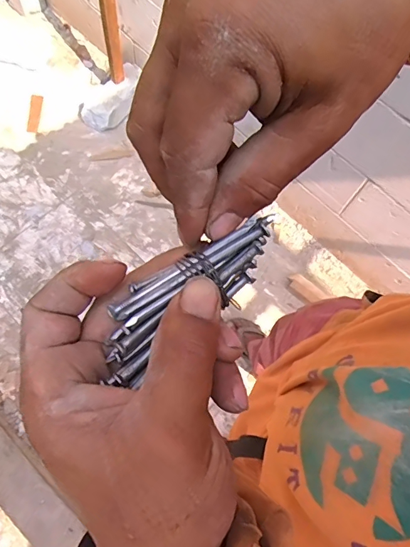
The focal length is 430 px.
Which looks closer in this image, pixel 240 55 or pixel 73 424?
pixel 240 55

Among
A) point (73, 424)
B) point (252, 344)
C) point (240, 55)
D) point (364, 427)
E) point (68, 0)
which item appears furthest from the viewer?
point (68, 0)

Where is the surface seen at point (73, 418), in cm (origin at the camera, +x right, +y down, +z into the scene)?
(-4.5, 4.9, 14.5)

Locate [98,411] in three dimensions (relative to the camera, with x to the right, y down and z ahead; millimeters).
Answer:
(-37, 47, 148)

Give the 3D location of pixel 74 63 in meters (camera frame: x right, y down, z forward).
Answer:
(-0.527, -0.848, 1.733)

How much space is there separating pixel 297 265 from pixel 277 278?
0.271ft

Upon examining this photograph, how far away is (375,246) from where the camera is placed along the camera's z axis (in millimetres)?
1272

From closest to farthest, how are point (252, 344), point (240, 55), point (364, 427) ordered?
point (240, 55) < point (364, 427) < point (252, 344)

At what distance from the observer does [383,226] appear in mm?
1185

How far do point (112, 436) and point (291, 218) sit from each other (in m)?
1.437

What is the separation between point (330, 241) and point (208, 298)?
1357 millimetres

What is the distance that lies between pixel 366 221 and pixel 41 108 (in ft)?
4.147

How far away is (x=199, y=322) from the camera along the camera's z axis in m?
0.152

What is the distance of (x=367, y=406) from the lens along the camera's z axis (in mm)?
274

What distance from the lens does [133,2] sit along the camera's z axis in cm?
136.6

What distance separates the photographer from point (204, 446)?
0.139 meters

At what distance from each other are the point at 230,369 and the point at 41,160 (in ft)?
5.168

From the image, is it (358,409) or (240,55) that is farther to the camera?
(358,409)

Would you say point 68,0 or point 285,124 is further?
point 68,0

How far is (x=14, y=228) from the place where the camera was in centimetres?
143.0

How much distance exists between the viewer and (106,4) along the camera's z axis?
1.302m

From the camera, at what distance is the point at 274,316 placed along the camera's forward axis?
1374mm

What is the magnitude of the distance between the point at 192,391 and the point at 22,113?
1752 millimetres
